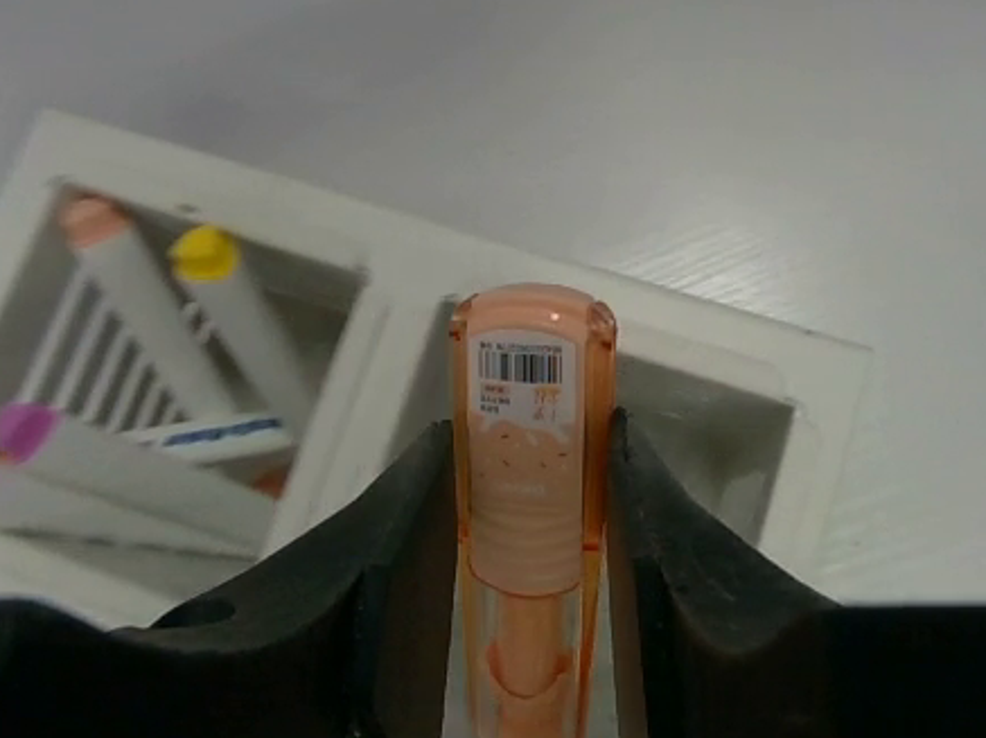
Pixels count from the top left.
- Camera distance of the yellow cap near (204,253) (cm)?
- 18.1 centimeters
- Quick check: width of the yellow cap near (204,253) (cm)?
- 1.3 centimeters
